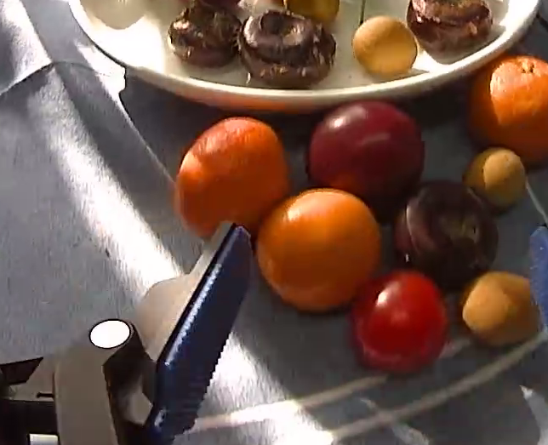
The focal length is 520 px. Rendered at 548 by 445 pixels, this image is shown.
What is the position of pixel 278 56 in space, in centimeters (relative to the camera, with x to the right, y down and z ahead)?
(0.1, -6.6, 20.3)

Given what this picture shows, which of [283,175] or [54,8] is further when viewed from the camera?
[54,8]

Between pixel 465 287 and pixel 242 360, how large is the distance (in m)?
0.075

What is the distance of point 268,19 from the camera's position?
215mm

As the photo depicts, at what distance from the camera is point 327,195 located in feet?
0.518

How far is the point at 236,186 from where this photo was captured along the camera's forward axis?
0.159 m

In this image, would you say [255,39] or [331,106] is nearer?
[331,106]

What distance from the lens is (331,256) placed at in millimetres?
151

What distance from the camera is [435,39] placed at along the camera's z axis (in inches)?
8.52

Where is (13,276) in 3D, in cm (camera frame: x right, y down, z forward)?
(-10.1, 2.6, 18.5)

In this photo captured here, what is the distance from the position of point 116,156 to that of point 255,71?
68 millimetres

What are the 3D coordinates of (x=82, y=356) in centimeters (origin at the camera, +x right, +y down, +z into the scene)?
(-3.2, 2.3, 8.2)

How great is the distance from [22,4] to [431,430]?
0.903 feet

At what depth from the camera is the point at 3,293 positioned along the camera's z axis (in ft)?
0.594

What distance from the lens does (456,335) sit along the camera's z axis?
0.162m

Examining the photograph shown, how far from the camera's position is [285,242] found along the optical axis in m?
0.153

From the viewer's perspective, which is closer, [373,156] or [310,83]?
[373,156]

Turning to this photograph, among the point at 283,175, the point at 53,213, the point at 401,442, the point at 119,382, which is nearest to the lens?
the point at 119,382

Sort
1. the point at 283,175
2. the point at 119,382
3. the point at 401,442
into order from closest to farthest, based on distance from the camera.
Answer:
the point at 119,382
the point at 401,442
the point at 283,175

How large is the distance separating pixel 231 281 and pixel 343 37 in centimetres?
16.3

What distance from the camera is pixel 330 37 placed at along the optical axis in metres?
0.214

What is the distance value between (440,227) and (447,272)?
0.015 metres

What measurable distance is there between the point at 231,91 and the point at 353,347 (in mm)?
96
